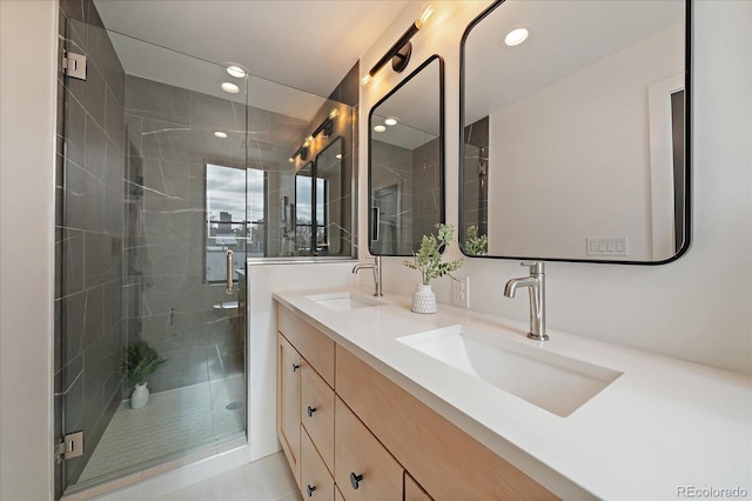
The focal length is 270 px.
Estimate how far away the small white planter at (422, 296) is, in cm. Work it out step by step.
Edge pixels: (424, 283), (424, 314)
Real span: about 11.7 cm
Apparent span = 314 - 283 = 31 px
Distance from the camera = focal length * real span / apparent span = 270 * 11.7 / 31 = 101.9 cm
